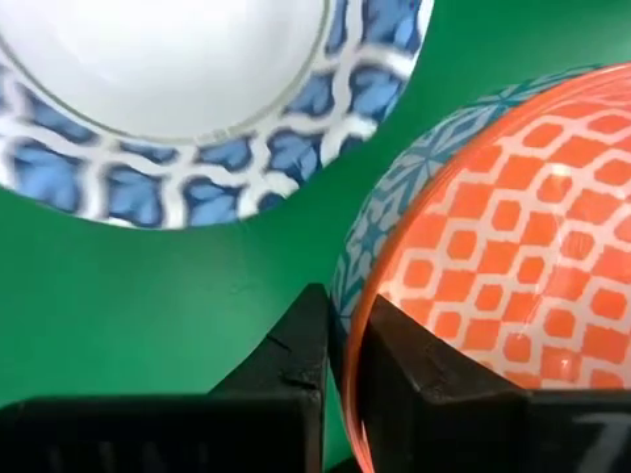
Is it the case that the point at 441,288 is closer to the camera than the point at 535,410? Yes or no?
no
Compute the depth of the point at 540,212 in camera coordinates.
5.3 inches
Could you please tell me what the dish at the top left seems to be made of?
It seems to be made of glazed ceramic.
How far do you reckon the spot at 151,91 is from the point at 146,172?
1.5 inches
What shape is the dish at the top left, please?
Round
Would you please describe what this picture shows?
A dark gripper holds the rim of a bowl with an orange-and-white latticed inside and a blue patterned outside, next to a white dish with a blue patterned border on a green surface.
Find the distance between the spot at 151,91 and the camera.
6.5 inches
